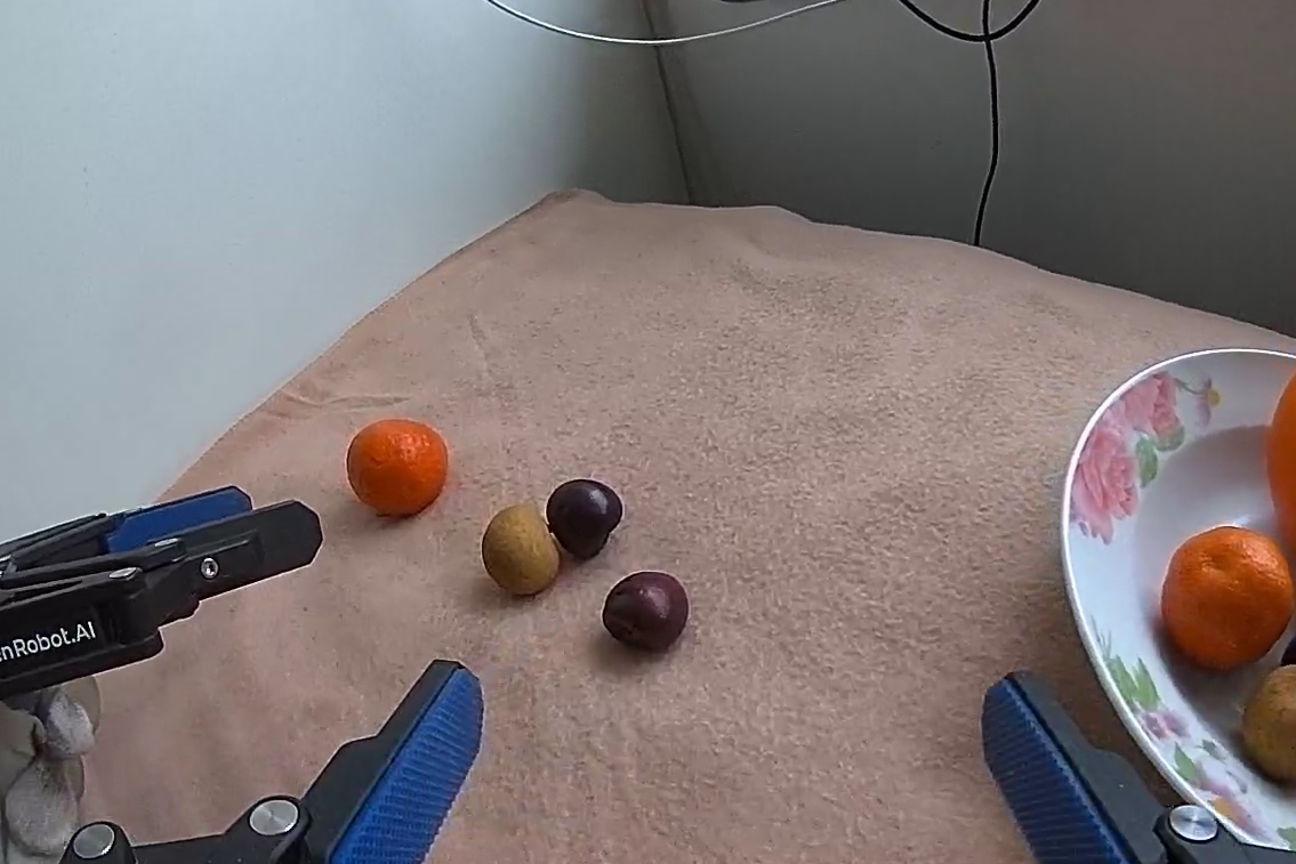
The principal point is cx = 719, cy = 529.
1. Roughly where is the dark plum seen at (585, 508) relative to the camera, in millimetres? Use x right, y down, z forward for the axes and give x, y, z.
(-45, 7, 222)
